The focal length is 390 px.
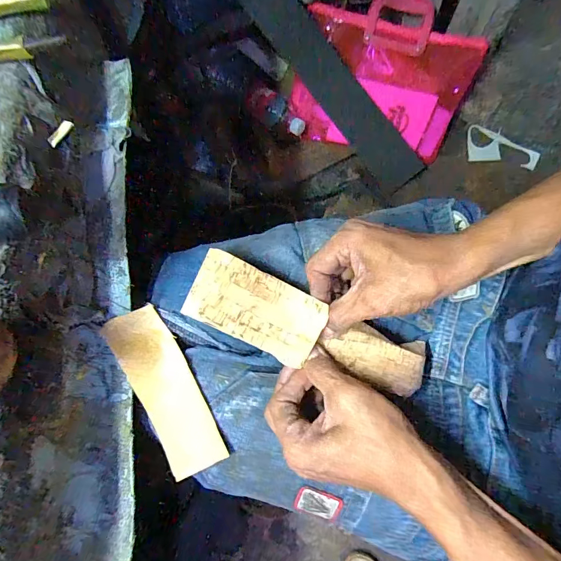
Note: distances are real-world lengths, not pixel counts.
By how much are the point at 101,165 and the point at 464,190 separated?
36.27 inches

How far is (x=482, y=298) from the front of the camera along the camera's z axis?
351mm

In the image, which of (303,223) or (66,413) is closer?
(66,413)

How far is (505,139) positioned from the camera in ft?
3.33

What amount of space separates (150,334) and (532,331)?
318 millimetres

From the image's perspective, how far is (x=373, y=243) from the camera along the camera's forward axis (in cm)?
29.2

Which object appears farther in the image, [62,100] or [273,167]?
[273,167]

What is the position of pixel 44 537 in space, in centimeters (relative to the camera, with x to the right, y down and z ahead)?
(-17.4, 19.0, 28.9)

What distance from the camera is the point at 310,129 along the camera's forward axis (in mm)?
921

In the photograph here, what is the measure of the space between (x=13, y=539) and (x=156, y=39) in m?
0.82

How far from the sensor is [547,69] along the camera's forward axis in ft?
3.41

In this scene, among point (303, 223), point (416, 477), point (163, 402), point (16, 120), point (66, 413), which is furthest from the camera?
point (303, 223)

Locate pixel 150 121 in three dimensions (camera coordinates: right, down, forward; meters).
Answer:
(-0.281, -0.344, 0.850)

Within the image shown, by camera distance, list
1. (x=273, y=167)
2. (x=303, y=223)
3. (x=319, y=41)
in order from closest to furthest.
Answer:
(x=303, y=223) → (x=319, y=41) → (x=273, y=167)

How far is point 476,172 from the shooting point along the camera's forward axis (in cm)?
100.7

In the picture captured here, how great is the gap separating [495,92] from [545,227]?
36.42 inches

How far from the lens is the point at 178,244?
0.91m

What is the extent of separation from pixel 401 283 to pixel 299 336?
0.10 metres

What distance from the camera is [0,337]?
0.764ft

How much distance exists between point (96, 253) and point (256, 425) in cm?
21.5

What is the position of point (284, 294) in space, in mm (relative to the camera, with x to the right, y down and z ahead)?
(4, 12, 340)

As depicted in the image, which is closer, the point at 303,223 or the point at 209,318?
the point at 209,318

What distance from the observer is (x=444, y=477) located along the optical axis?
0.26m
